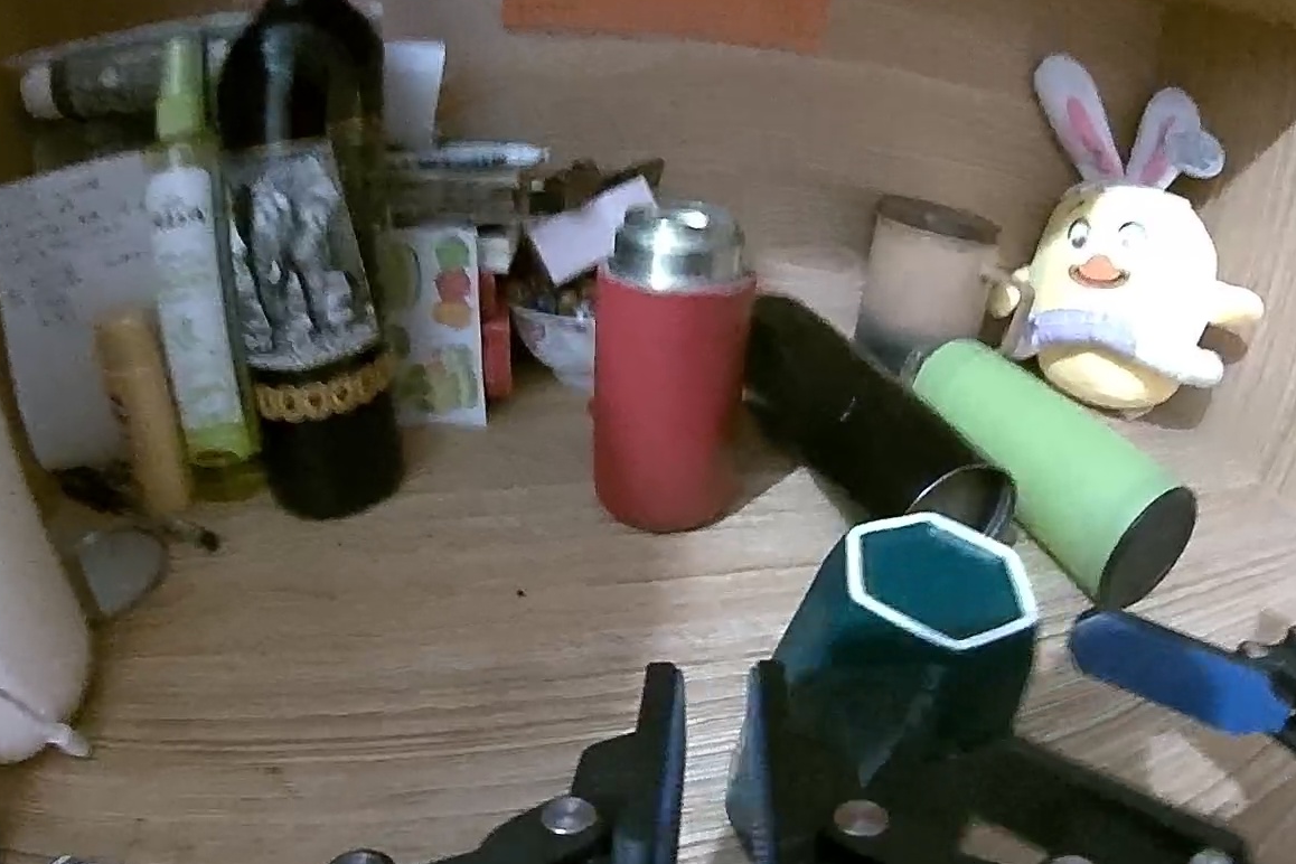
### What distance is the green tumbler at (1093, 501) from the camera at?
26.2 cm or so.

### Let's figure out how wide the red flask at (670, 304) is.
Close to 5.6 cm.

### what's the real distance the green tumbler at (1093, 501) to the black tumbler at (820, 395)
Estimated: 13.0 cm.

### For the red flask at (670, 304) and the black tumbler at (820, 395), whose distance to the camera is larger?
The black tumbler is further away.

